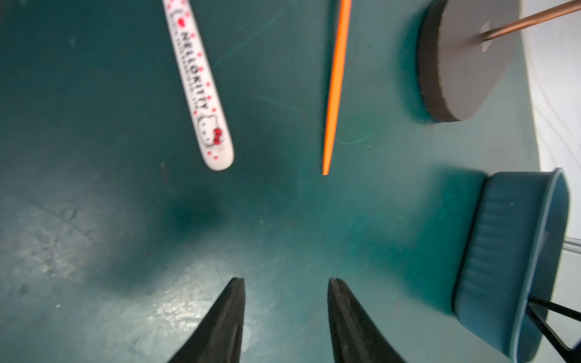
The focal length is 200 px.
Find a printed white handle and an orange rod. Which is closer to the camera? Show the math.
Printed white handle: at (206, 114), depth ≈ 9.9 cm
Orange rod: at (336, 85), depth ≈ 14.5 cm
Comparison: 9.9 < 14.5
Closer to the camera: printed white handle
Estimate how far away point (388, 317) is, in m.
0.21
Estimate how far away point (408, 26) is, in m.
0.18
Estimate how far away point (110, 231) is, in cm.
9.4
